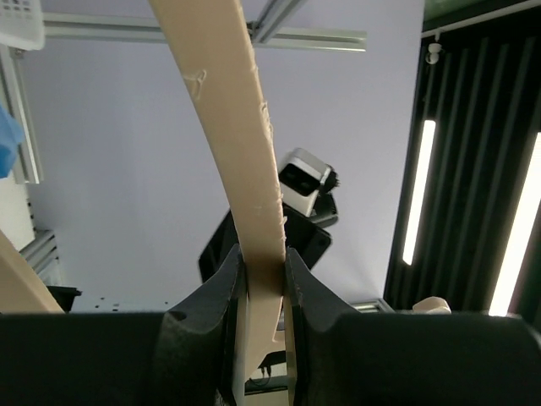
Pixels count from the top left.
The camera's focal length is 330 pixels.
(1) distance from camera to the spot at pixel (246, 232) in centimeters?
Solution: 11
(2) For the spot at pixel (441, 82) and the spot at pixel (411, 293), whose distance to the camera is larger?
Solution: spot at pixel (411, 293)
(3) closer one? the spot at pixel (401, 265) / the spot at pixel (486, 32)
Solution: spot at pixel (486, 32)
(4) Report the depth difference of the spot at pixel (381, 269) with respect to the spot at pixel (214, 34). Use centimeters.
Solution: 95
